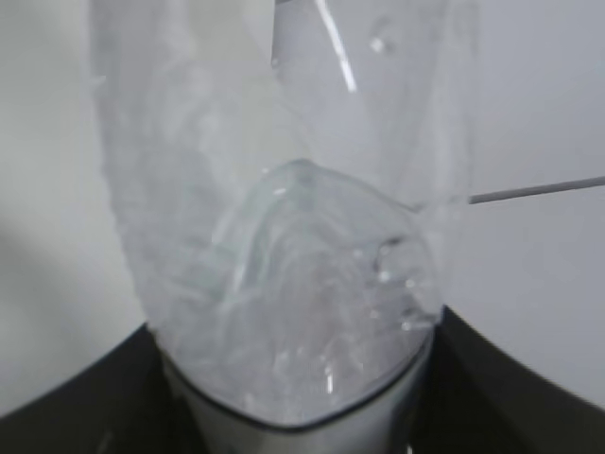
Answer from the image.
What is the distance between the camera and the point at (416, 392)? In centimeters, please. Its depth is about 10 cm.
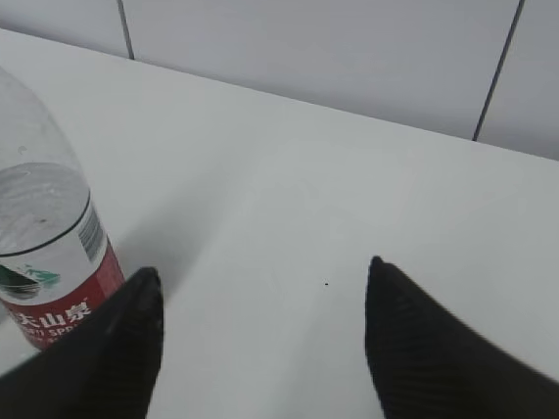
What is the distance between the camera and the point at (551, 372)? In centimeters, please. Its depth is about 30 cm.
